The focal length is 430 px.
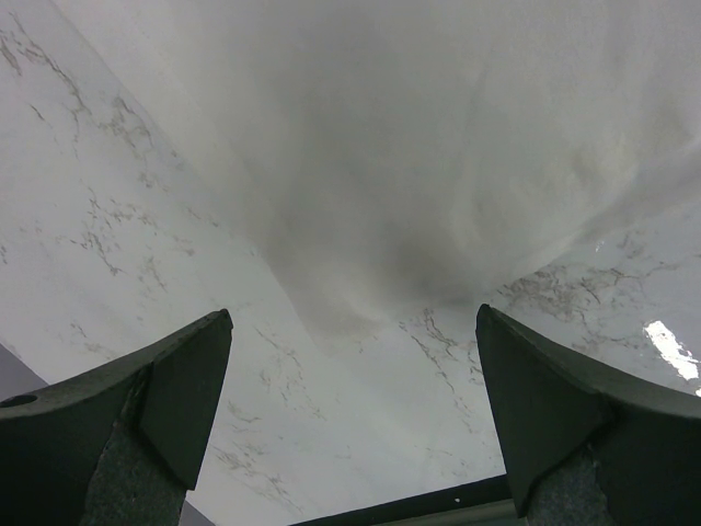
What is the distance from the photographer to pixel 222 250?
186mm

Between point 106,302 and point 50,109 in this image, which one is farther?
point 106,302

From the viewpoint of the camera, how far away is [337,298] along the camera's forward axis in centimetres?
17.8

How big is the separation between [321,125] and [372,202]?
0.031 metres

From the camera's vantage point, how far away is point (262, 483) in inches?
11.05

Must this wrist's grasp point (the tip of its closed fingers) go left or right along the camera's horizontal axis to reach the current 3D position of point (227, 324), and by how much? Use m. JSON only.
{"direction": "left", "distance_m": 0.042}

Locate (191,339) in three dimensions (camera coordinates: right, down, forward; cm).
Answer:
(-4.4, 2.0, 11.3)

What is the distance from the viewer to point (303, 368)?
0.208m

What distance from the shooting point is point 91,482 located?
0.234 ft

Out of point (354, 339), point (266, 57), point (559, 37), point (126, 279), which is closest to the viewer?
point (559, 37)

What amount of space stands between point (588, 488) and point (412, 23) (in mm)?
118

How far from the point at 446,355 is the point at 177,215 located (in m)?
0.128

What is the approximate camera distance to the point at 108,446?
3.00 inches

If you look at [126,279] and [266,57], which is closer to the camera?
[266,57]

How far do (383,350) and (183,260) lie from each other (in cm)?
10.0

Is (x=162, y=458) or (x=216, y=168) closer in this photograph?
(x=162, y=458)

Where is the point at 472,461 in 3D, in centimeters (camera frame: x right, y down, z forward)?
(5.5, 9.3, 20.2)

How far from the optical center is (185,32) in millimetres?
141

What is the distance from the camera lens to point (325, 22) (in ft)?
0.413

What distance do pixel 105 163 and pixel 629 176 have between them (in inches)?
7.72

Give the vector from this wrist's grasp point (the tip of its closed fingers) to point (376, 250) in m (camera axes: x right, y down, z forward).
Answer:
(0.009, -0.024, 0.011)

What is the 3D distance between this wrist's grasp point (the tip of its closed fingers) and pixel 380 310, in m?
0.027

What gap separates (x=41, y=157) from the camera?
0.194 meters

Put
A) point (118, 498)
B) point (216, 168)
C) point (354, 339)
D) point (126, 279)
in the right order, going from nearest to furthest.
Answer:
point (118, 498), point (216, 168), point (354, 339), point (126, 279)

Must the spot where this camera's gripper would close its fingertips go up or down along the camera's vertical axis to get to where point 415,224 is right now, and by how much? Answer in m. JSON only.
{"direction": "up", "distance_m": 0.033}

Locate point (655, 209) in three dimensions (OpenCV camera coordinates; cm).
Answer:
(8.6, -1.6, 12.2)

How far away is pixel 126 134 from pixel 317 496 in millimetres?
229
